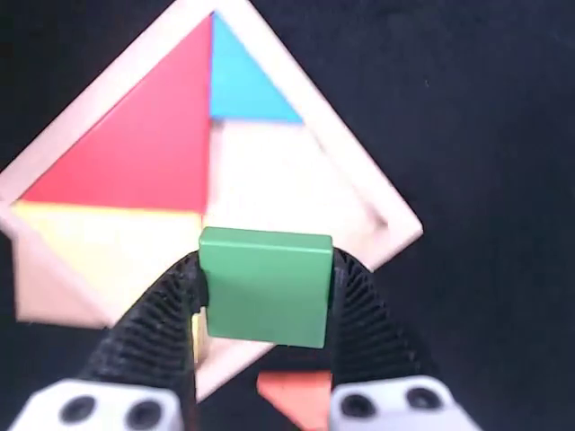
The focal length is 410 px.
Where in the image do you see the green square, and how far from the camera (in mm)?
(265, 292), 123 mm

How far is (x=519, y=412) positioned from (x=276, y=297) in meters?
0.167

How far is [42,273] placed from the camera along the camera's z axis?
0.163 m

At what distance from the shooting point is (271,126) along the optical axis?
15.7cm

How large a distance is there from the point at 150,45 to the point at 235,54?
30 millimetres

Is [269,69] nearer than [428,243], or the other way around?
[269,69]

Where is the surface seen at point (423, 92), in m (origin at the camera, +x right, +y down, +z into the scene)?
(0.055, -0.045, 0.159)

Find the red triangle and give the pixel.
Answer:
[148, 144]

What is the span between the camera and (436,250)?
0.584 ft

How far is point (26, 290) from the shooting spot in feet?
0.543

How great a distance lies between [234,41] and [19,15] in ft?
0.242

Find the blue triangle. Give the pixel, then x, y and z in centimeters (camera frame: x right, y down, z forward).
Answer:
(243, 85), at (-1.4, -4.5, 15.0)

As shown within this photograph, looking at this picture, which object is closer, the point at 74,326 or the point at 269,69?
the point at 269,69

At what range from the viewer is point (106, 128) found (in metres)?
0.151

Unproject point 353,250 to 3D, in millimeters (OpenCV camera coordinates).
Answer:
(30, 17, 172)

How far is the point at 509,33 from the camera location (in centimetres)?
15.6

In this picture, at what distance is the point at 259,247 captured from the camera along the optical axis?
0.387 ft

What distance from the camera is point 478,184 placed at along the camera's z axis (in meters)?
0.171

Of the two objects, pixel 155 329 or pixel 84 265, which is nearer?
pixel 155 329

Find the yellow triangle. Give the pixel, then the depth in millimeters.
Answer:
(103,251), 163 millimeters

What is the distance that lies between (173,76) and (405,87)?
0.286 ft
